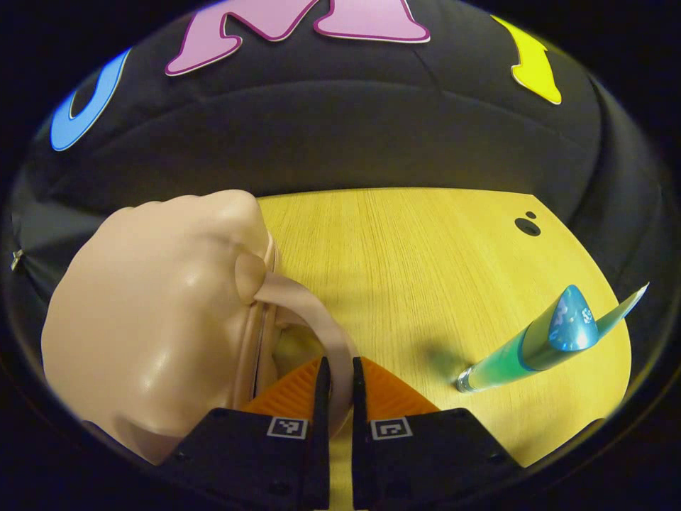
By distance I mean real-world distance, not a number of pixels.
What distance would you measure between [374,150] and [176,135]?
0.338m

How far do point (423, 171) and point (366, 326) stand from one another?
317 millimetres

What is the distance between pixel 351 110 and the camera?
26.5 cm

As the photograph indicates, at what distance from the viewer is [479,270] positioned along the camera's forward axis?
10.77 inches

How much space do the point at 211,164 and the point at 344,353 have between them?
39.9cm

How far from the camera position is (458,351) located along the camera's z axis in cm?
19.7

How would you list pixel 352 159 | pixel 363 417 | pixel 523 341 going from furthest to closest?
pixel 352 159
pixel 523 341
pixel 363 417

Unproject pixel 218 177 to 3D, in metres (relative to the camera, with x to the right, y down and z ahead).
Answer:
(-0.228, -0.167, 0.361)

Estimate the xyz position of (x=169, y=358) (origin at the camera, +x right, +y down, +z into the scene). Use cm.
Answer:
(-9.1, 6.2, 8.3)

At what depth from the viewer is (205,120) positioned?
244 millimetres

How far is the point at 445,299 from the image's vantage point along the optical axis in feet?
0.807

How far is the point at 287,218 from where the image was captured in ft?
1.232

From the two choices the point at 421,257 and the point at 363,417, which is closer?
the point at 363,417

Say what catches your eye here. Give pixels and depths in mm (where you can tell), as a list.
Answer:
- pale pink suitcase (151, 319)
- wooden table (428, 241): 318 mm
- blue-green tube (541, 343)

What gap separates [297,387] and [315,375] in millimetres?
16

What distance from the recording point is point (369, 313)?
0.242m

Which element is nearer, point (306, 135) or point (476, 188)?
point (306, 135)

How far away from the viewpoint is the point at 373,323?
232 millimetres
